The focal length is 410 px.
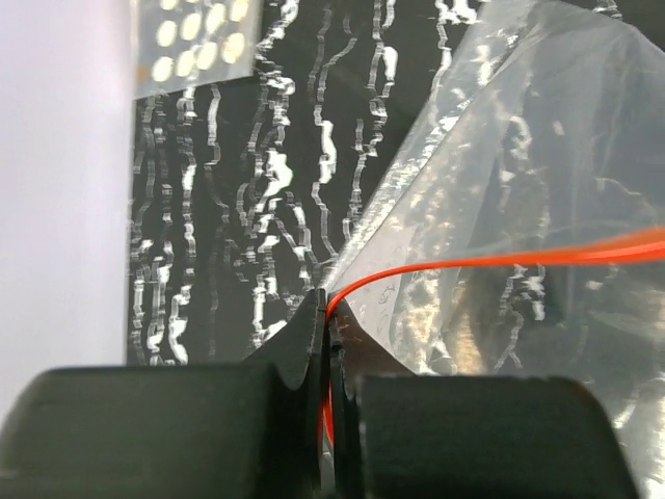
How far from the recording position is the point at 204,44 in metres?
0.423

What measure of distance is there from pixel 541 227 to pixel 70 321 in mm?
504

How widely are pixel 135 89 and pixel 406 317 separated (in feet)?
1.427

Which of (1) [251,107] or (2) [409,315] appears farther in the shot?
(1) [251,107]

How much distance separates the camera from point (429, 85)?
11.35 inches

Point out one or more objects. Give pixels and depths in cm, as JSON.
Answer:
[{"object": "zipper", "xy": [488, 260], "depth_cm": 26.1}, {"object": "zip-top bag", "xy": [519, 156], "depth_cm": 25.4}, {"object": "black worktop", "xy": [208, 260], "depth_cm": 40.8}]

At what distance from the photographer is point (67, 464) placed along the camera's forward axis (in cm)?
3.0

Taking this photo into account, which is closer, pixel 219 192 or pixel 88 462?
pixel 88 462

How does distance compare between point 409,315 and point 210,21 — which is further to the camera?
point 210,21

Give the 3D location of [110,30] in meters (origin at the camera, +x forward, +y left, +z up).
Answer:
(0.516, 0.288, 0.287)

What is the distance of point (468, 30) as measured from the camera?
0.275 meters

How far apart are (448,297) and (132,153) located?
419mm

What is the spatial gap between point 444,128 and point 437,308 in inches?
4.91

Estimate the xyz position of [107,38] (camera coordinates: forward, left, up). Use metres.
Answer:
(0.512, 0.290, 0.274)

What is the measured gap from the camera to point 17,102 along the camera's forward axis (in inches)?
17.08

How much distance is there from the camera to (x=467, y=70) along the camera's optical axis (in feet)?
0.899

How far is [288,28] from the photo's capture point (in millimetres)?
364

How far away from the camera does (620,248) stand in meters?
0.223
